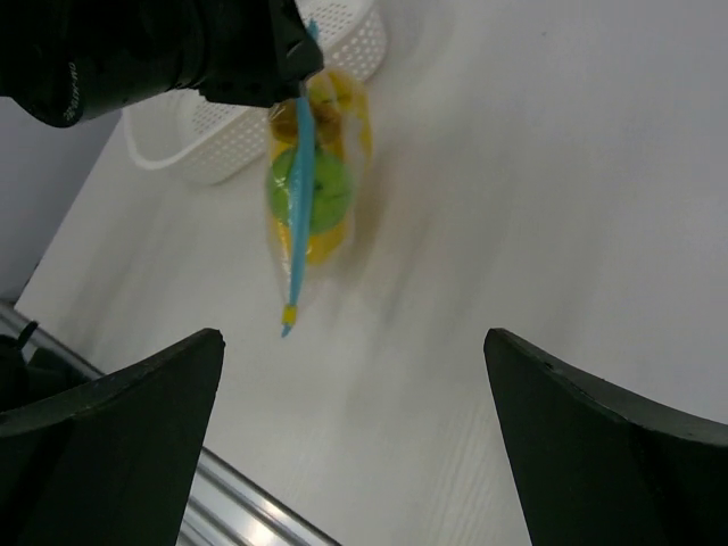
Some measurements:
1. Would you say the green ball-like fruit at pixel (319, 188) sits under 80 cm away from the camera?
yes
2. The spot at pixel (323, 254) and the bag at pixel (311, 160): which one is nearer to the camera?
The bag at pixel (311, 160) is nearer.
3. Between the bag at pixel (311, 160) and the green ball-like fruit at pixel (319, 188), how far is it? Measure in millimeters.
approx 24 mm
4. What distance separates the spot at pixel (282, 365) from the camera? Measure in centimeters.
The depth is 44.4 cm.
